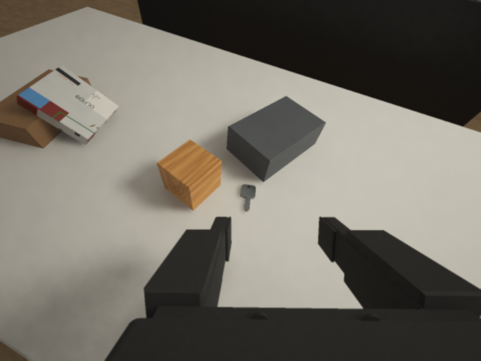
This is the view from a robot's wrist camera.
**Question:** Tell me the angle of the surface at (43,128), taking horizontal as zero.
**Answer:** ~90 degrees

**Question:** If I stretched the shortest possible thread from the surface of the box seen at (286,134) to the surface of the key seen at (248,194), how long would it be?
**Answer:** ~1.4 cm

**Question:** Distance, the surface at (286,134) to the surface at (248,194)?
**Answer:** ~9.1 cm

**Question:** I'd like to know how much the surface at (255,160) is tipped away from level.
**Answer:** ~90 degrees

